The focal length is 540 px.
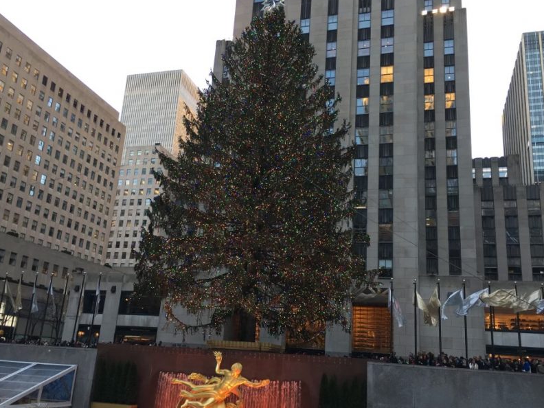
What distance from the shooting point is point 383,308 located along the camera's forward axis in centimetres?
5099

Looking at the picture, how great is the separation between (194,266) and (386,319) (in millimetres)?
26514

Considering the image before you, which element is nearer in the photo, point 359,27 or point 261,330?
point 261,330

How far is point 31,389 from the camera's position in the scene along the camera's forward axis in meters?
26.1

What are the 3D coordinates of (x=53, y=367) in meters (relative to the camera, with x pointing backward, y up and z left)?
(-29.13, -8.87, 11.85)

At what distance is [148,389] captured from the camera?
2885 cm

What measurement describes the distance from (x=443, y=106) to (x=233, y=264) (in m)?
42.2

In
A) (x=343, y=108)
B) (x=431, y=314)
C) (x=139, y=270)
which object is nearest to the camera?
(x=431, y=314)

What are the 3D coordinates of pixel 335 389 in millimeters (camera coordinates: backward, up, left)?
(-26108, -9011, -3092)

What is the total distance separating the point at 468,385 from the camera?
24.5 metres

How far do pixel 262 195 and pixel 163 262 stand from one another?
7.49 meters

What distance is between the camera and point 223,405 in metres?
22.2

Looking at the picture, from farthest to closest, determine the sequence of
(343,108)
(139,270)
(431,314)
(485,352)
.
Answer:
(343,108), (485,352), (139,270), (431,314)

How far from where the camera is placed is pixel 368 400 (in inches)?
1001

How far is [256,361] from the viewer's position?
2783 centimetres

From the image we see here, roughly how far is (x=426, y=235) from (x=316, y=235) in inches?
1312

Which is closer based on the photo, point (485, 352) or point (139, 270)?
point (139, 270)

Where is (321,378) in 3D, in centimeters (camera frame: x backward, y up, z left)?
(-2669, -870, -248)

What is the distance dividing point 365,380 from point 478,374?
17.2 feet

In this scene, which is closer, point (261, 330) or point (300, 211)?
point (300, 211)

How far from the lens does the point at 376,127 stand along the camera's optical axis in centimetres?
5545

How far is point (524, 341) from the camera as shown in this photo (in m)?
46.2

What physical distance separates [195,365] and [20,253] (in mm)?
58228
